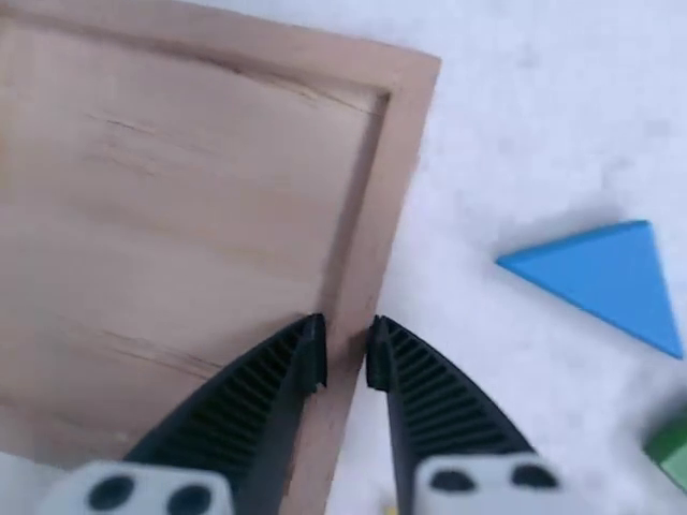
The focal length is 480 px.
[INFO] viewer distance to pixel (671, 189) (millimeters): 113
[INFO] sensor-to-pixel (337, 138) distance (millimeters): 118
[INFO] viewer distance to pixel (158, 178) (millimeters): 124
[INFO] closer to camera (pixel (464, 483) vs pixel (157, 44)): pixel (464, 483)
